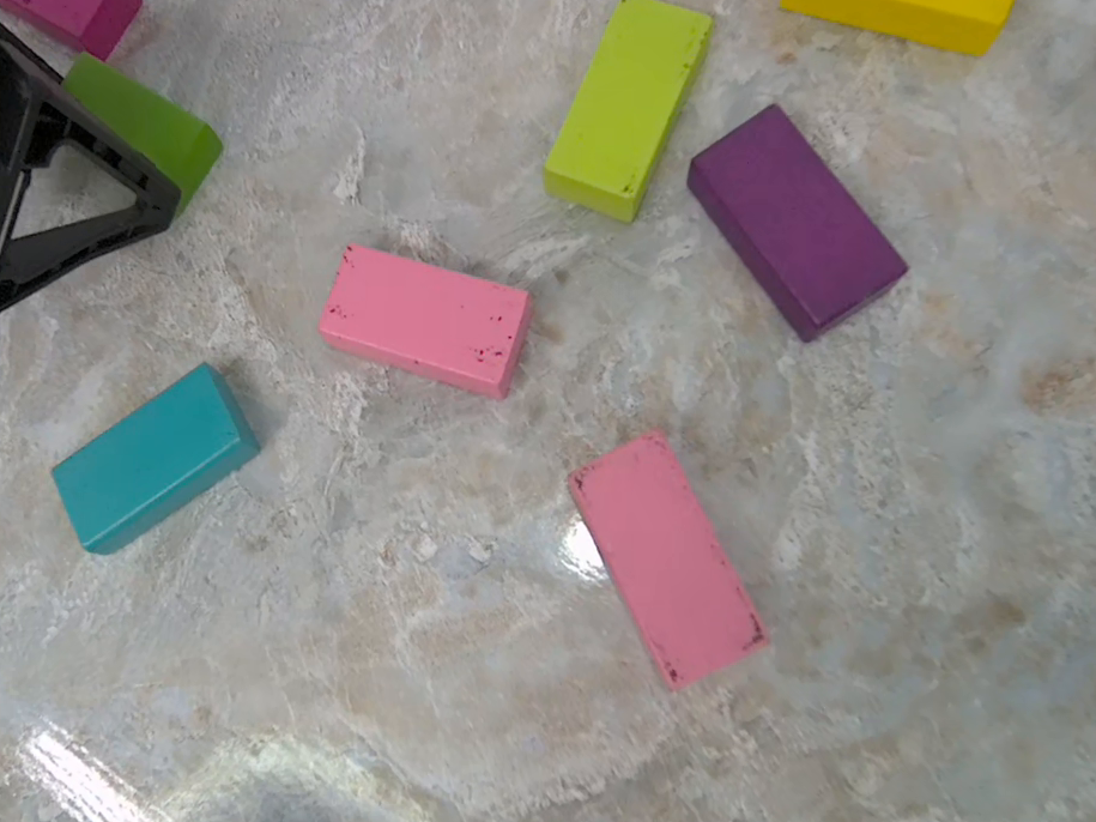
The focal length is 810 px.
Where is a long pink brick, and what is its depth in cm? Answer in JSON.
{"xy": [684, 597], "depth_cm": 21.3}
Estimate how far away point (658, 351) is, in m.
0.243
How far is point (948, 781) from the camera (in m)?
0.207
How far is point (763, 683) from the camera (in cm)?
21.9
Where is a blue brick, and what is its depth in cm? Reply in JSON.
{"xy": [181, 441], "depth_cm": 25.2}
